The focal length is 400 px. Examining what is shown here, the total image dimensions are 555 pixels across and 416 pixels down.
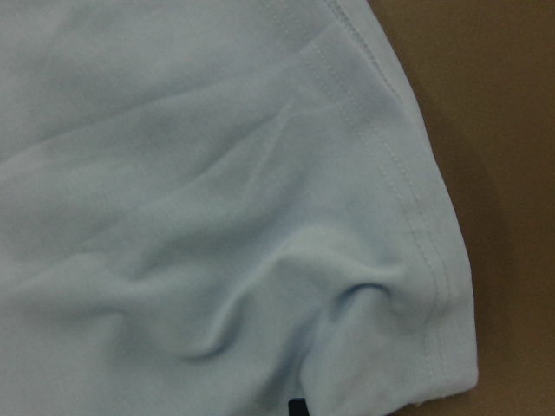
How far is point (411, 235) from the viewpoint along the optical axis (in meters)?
0.168

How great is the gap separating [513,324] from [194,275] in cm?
13.2

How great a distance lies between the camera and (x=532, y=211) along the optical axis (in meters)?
0.161

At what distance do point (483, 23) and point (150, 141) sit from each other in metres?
0.148

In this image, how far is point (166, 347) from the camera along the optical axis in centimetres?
17.4

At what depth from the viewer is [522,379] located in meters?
0.161

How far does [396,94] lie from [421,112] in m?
0.013

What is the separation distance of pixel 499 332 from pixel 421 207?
5.9 centimetres

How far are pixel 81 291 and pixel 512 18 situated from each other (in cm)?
21.4

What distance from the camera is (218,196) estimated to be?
6.73 inches

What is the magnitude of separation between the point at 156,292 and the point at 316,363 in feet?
0.250

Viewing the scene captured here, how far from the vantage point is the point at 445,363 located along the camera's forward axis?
0.568 feet

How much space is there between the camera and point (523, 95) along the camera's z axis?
16.3cm

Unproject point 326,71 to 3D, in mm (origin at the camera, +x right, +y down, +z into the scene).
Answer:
(20, -57, 168)

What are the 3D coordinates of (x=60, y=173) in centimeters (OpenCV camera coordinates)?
(-9.5, -1.4, 17.4)

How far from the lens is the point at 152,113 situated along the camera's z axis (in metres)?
0.170

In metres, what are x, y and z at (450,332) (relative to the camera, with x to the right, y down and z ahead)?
(0.075, 0.055, 0.175)

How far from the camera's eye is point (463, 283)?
0.557 feet
